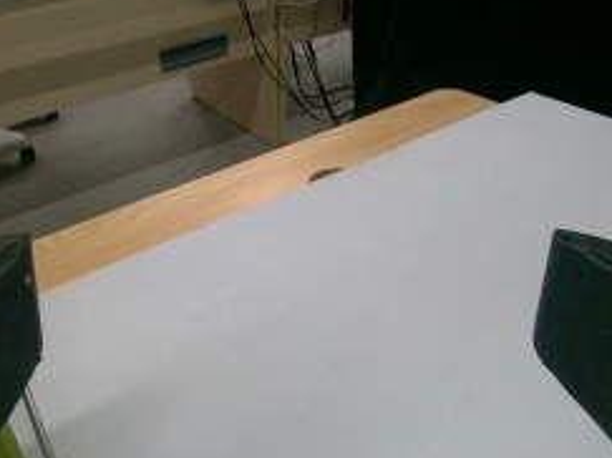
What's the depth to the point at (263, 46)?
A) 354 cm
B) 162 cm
B
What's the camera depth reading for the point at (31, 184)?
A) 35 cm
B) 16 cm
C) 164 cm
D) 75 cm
C
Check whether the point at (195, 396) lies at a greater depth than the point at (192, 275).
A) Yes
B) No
B
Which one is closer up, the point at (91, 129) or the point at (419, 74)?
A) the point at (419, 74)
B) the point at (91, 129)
A
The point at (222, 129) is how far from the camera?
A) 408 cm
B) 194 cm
B
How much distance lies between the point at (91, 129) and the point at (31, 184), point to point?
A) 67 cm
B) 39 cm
B
